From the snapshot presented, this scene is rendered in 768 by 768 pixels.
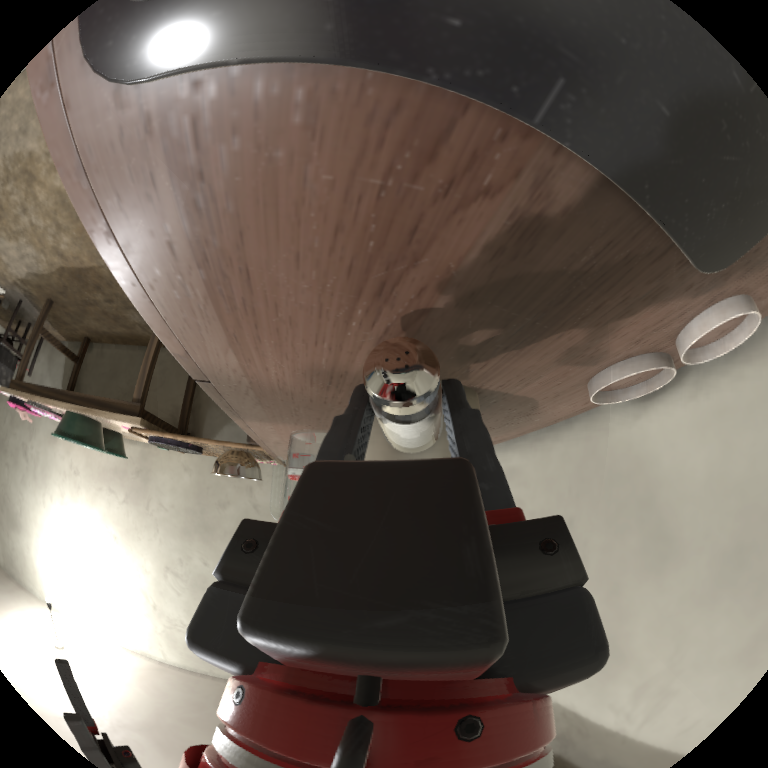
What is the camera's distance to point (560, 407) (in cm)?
29.2

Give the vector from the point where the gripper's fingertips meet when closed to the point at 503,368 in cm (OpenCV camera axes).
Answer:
(7.2, -1.7, 2.8)

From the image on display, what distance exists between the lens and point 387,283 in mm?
117

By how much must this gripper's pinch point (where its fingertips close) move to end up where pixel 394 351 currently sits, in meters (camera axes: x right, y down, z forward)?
(-0.010, -0.019, -0.051)

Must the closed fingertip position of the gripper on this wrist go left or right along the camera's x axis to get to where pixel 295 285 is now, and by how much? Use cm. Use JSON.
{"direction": "left", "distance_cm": 5.3}

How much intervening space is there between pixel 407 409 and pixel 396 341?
0.095ft

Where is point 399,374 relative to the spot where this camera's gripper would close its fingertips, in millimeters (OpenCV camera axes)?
(-8, -10, -55)

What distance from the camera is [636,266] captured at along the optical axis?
8.8 centimetres

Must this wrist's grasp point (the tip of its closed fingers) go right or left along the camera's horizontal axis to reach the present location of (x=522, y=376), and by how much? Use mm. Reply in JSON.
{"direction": "right", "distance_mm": 95}

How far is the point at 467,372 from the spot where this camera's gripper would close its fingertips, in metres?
0.060

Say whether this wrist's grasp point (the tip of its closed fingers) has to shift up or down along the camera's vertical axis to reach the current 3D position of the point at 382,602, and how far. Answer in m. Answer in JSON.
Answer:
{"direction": "down", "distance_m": 0.018}

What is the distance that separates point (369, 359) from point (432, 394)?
3.0 centimetres

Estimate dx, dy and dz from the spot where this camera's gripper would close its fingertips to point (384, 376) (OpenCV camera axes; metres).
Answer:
(-0.014, -0.009, -0.054)

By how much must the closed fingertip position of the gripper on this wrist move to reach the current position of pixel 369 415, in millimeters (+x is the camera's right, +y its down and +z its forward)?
(-22, 10, -20)

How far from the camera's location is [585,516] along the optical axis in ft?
0.931

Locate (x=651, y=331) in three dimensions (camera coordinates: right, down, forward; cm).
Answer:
(18.1, -3.6, 13.4)

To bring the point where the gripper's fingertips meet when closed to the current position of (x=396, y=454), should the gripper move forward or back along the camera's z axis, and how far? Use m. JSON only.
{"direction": "forward", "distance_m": 0.032}

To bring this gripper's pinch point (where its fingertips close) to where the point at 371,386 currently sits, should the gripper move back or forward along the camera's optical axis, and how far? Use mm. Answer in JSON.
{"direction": "back", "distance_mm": 50}

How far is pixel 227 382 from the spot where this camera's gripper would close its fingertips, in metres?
0.158

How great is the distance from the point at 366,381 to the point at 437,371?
30 mm
